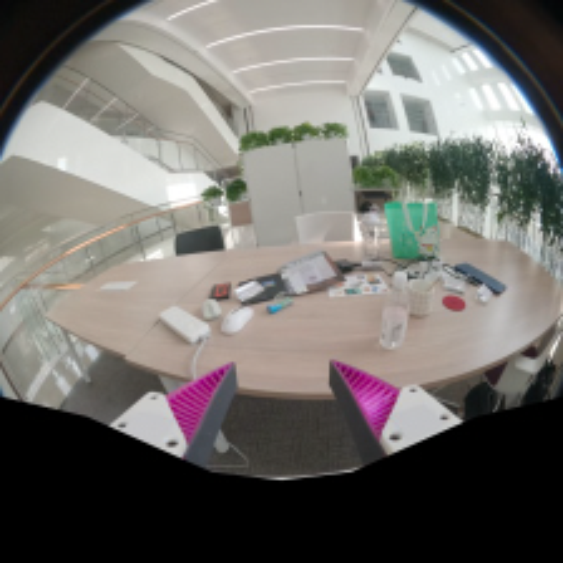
depth at the long pale wooden table near column 152, row 348 (centimeters) ... 54.0
distance between the laptop near column 307, row 275 and the long pale wooden table near column 152, row 348 (centimeters) ... 59.1
depth to pixel column 385, row 262 (centimeters) ... 86.3
depth of pixel column 343, row 184 (centimeters) ... 283.6
the white cabinet near column 295, row 182 depth value (centimeters) ... 290.8
greater camera distance (pixel column 272, row 355, pixel column 448, row 265) ... pixel column 448, row 265
range to the laptop near column 307, row 275 (centimeters) ... 81.2
pixel column 121, row 152 distance from viewpoint (centimeters) ... 238.1
